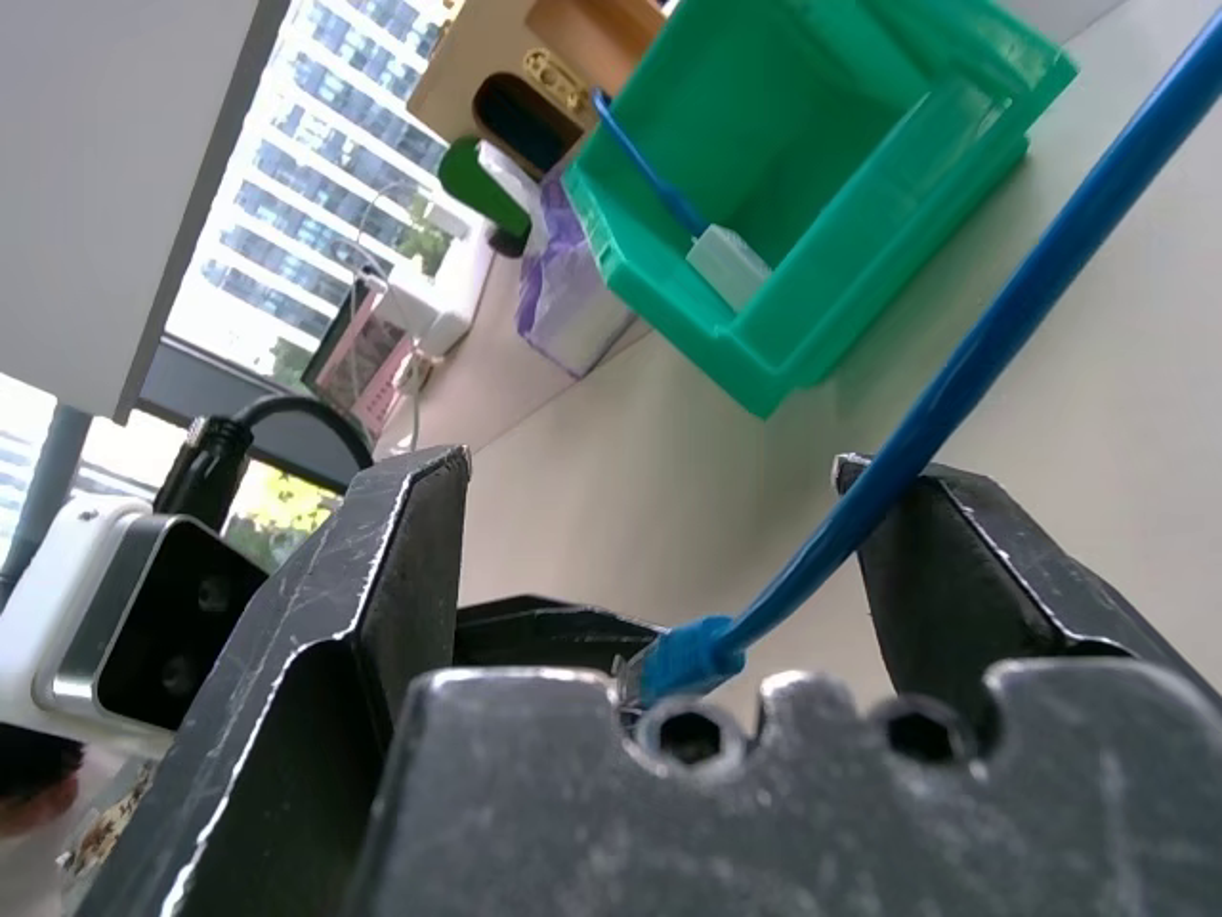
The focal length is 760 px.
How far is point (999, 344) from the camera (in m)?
0.072
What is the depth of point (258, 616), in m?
0.064
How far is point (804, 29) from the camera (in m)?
0.296
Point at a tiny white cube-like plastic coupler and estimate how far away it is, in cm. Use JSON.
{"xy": [722, 258], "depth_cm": 27.8}
